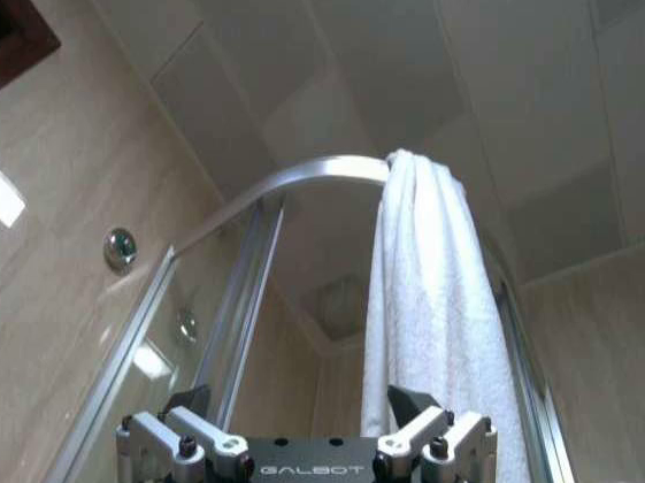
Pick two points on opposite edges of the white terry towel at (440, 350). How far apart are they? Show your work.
Physical size ≈ 20.3 cm
Edge pixels: (364, 364), (503, 339)
Apparent size = √((503 − 364)² + (364 − 339)²) = 141 px
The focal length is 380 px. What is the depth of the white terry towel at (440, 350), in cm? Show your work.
Distance = focal length × physical size ÷ apparent size = 380 × 20.3 ÷ 141 = 54.7 cm
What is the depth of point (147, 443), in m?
0.14
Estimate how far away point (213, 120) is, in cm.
130.6
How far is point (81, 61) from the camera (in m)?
1.11
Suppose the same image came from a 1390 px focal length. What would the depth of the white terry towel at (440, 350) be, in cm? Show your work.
Distance = focal length × physical size ÷ apparent size = 1390 × 20.3 ÷ 141 = 200.1 cm
